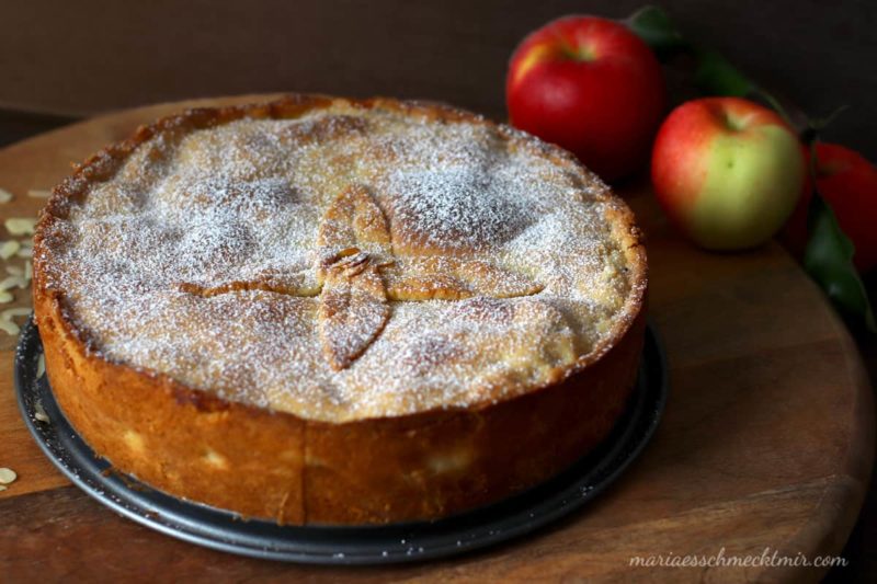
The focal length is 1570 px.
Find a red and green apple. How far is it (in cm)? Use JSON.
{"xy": [727, 171], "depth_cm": 75.8}
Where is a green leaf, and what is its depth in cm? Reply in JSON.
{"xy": [720, 76], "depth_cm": 84.9}
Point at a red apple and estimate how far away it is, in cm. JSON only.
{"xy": [589, 91], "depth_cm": 80.3}
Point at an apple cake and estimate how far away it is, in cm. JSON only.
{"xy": [337, 310], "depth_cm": 63.3}
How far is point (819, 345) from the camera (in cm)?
71.4
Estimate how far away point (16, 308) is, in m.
0.718
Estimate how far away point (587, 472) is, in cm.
63.0
